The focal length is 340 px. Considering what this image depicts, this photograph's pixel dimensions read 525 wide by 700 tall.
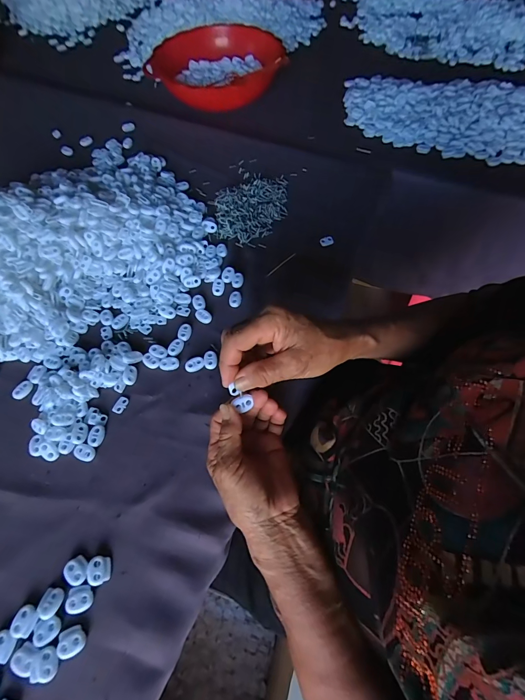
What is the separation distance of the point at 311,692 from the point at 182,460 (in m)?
0.205

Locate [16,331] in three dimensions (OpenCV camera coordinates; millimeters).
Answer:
(-291, -22, 403)

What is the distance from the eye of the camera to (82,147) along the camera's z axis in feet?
1.962

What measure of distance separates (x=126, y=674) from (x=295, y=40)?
43.74 inches

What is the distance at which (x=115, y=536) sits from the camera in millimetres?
318

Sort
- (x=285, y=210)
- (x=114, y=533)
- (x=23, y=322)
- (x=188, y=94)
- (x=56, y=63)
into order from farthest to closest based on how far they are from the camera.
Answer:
(x=56, y=63)
(x=188, y=94)
(x=285, y=210)
(x=23, y=322)
(x=114, y=533)

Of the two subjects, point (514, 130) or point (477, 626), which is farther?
point (514, 130)

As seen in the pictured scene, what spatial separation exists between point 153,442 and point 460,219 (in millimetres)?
561

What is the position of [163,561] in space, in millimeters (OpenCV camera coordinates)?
(-90, 191, 308)

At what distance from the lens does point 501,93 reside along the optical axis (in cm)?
58.8

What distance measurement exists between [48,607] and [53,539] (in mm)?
53

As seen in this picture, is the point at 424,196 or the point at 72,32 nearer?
the point at 424,196

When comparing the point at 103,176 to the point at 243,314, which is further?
the point at 103,176

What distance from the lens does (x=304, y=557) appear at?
0.887 ft

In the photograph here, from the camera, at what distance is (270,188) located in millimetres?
528

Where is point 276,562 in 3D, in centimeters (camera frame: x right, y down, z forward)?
(1.1, 16.5, 26.4)

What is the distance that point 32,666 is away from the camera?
0.272 metres

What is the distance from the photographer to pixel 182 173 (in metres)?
0.568

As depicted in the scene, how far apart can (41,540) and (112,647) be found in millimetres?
113

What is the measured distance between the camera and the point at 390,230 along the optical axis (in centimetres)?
58.8

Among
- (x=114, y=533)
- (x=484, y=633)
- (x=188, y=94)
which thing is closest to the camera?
(x=484, y=633)

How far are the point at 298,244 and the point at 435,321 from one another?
23.0 centimetres

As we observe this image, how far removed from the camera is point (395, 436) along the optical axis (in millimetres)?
271
